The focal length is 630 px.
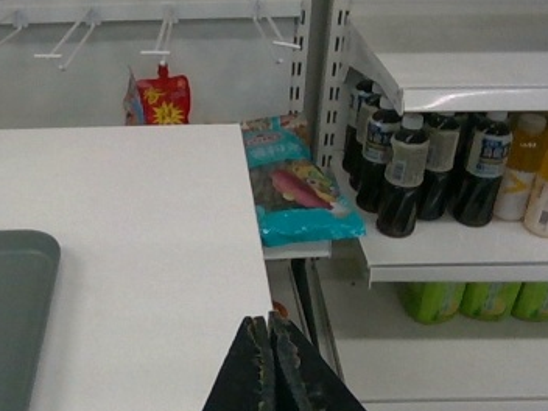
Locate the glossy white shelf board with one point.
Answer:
(536, 80)

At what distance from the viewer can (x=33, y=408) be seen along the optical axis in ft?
1.20

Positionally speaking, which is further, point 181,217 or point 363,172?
point 363,172

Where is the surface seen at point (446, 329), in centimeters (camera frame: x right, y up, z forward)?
(32.4, -23.7, 123.9)

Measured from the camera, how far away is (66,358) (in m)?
0.40

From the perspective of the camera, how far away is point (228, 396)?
0.261 feet

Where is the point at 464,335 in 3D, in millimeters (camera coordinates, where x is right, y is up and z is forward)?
(356, -246, 1228)

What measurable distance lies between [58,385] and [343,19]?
0.89m

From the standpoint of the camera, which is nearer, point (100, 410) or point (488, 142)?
point (100, 410)

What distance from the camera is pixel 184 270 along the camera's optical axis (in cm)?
48.4

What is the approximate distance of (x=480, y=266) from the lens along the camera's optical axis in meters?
1.02

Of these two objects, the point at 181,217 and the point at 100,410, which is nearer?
the point at 100,410

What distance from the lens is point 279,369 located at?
8.6 centimetres

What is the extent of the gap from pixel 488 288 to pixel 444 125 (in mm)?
372

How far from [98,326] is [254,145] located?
27.57 inches

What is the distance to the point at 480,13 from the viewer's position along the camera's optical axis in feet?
3.70

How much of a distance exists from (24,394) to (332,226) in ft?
2.03

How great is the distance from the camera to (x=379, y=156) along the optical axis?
104.1 centimetres
